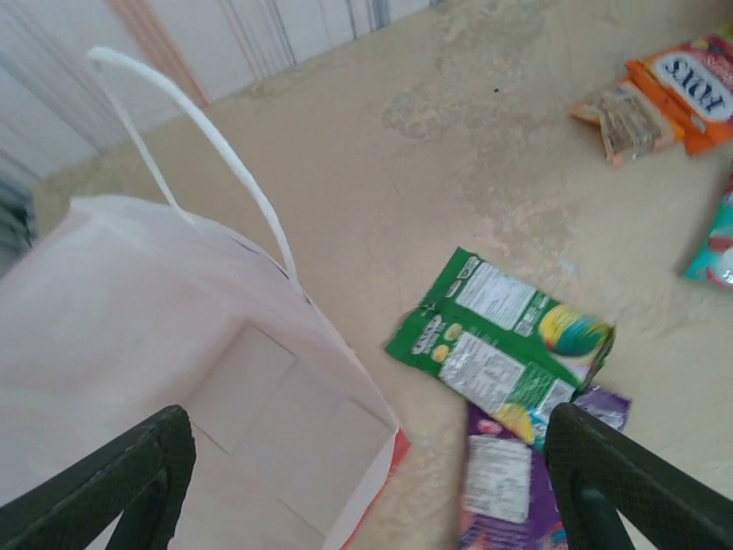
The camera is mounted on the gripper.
**Question:** How far does point x=159, y=48 lie from the point of view of this shot, in centimeters?
**Answer:** 50.3 cm.

**Question:** How far back from the lens is point x=677, y=416, in centimeters?
**Answer:** 38.6 cm.

**Question:** Seen from the camera, which is farther off, point x=323, y=243 or point x=506, y=377?
**Answer:** Point x=323, y=243.

**Question:** How far does the camera sit from point x=597, y=427, in centimeters?
**Answer:** 7.7 cm.

